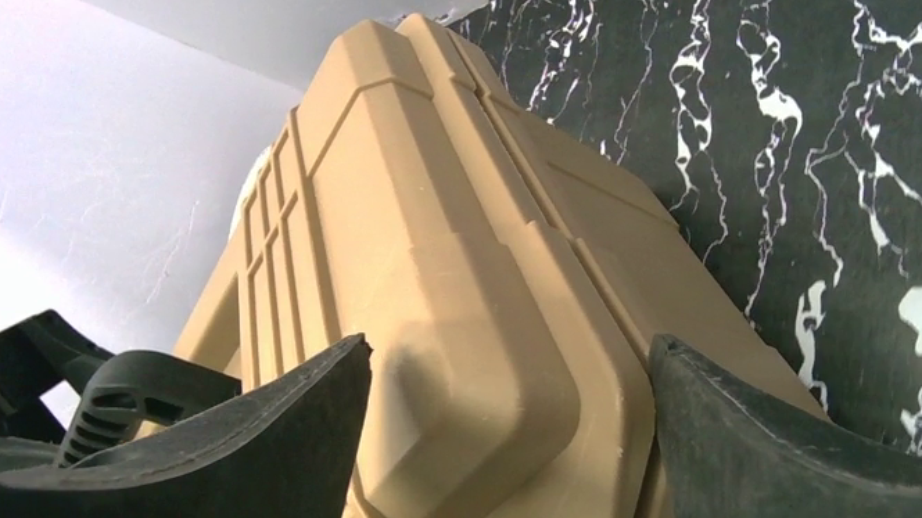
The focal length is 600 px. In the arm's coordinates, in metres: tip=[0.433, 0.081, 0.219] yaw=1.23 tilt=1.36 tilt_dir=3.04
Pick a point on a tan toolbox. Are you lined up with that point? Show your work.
Tan toolbox: pixel (447, 234)
Spot straight below the gripper: (507, 346)
Gap right in the picture ≈ -0.018 m
Gap up in the picture ≈ 0.035 m
Picture right, in the arm's axes = (cos(yaw), sin(yaw)) = (cos(1.23), sin(1.23)) = (0.334, 0.942)
Picture up, in the arm's axes = (-sin(yaw), cos(yaw)) = (-0.942, 0.334)
Move = gap right × picture right + gap up × picture up = -0.018 × (0.334, 0.942) + 0.035 × (-0.942, 0.334) = (-0.039, -0.005) m
New position = tip + move = (0.433, 0.081) + (-0.039, -0.005) = (0.394, 0.076) m
Length of the move = √((-0.039)² + (-0.005)²) = 0.039 m
Lined up (within 0.02 m)? 0.039 ≥ 0.02, so no
